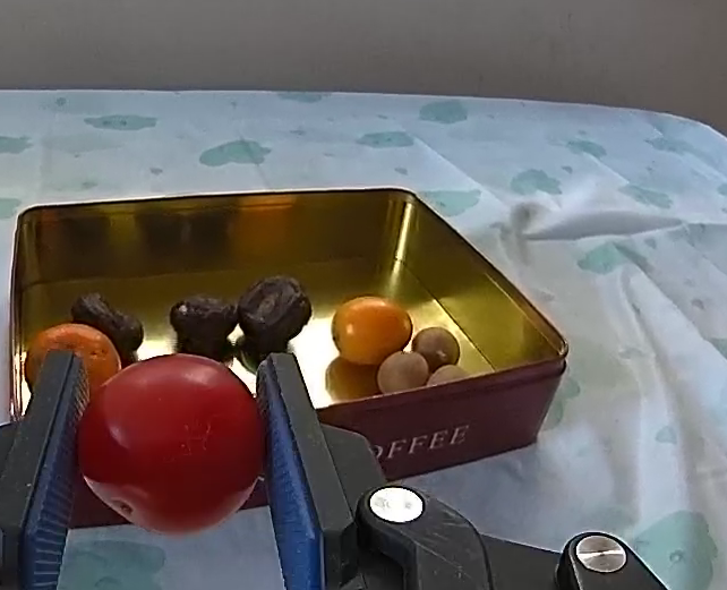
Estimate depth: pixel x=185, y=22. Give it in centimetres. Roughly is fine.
75 cm
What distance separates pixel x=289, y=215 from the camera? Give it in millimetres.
406 mm
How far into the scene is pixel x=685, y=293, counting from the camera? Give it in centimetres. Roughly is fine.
48 cm
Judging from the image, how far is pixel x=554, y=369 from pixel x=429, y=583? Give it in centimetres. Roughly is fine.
24 cm
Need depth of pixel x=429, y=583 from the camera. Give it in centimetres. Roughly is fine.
8 cm
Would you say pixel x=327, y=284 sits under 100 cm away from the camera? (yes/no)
Yes
